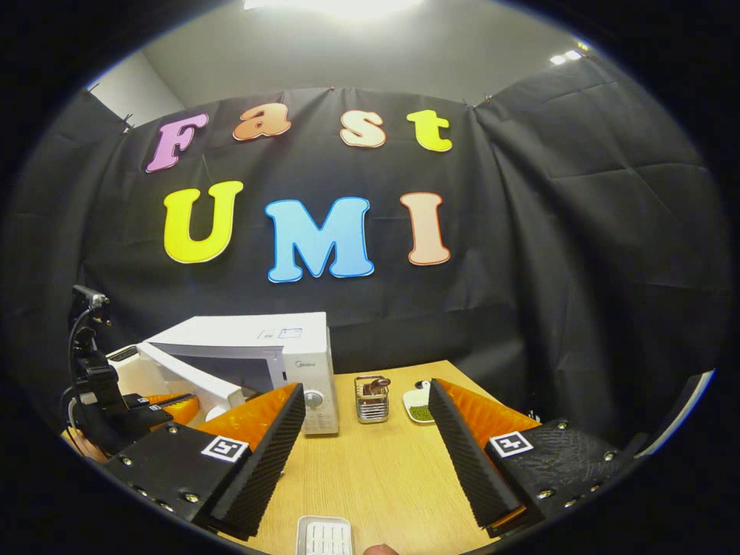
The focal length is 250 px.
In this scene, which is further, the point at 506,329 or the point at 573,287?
the point at 506,329

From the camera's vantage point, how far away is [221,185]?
700mm

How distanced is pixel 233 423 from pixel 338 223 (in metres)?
0.758

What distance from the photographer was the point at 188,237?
674 mm

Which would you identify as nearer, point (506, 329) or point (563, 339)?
point (563, 339)

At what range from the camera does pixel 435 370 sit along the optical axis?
2.416 ft

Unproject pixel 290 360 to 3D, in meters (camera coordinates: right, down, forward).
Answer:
(-0.135, 0.159, 0.381)

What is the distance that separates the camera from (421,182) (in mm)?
848

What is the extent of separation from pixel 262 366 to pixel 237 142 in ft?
2.928

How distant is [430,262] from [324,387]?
600 millimetres

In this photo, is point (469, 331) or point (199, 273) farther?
point (469, 331)

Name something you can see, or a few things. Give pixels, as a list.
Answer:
- wooden table [378, 478]

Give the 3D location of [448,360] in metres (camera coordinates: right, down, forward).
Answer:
(0.289, 0.343, 0.829)

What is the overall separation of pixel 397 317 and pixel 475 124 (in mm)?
1084

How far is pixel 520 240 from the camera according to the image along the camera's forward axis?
33.38 inches

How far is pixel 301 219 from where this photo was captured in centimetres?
76.1

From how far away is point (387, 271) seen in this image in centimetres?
81.2

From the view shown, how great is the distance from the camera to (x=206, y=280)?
69.1cm
